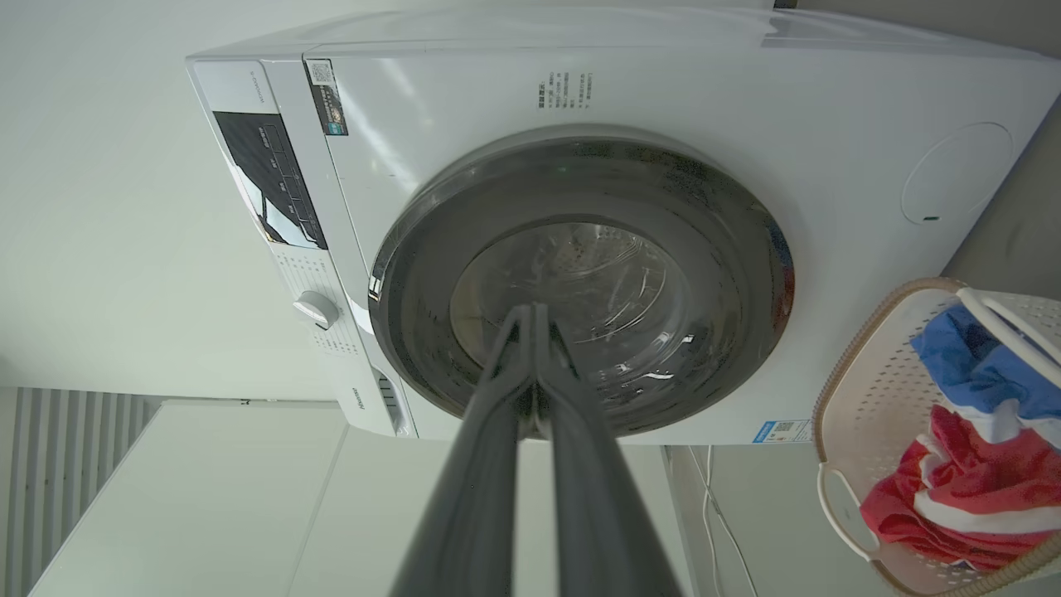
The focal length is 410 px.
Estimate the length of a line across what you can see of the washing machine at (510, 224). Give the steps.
Actual span ≈ 80.4 cm
Endpoints: (254, 223), (970, 228)
Apparent span = √((970 − 254)² + (228 − 223)²) = 716 px
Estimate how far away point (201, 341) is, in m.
1.401
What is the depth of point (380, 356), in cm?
59.0
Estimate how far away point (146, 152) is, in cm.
96.7
